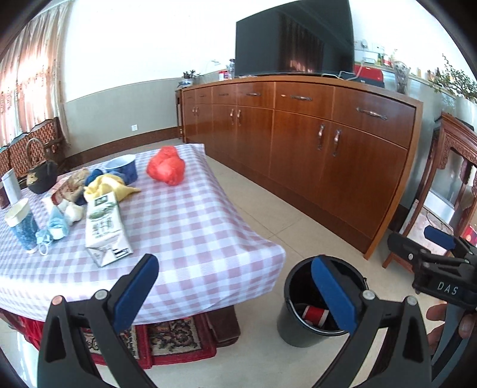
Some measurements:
Between the blue bowl seen at x=123, y=168 and the crumpled yellow cloth seen at x=110, y=185, the greater distance from the camera belongs to the blue bowl.
The red plastic bag seen at x=165, y=168 sits 0.331 m from the camera.
The pink-and-white checked cloth seen at x=191, y=226 has a depth from the camera of 0.248 m.
Of the point at x=93, y=180 and the flattened green-and-white milk carton seen at x=104, y=229, the more distant from the viewpoint is the point at x=93, y=180.
Between the point at x=177, y=119 and the flattened green-and-white milk carton seen at x=104, y=229, the distance is 2.778 m.
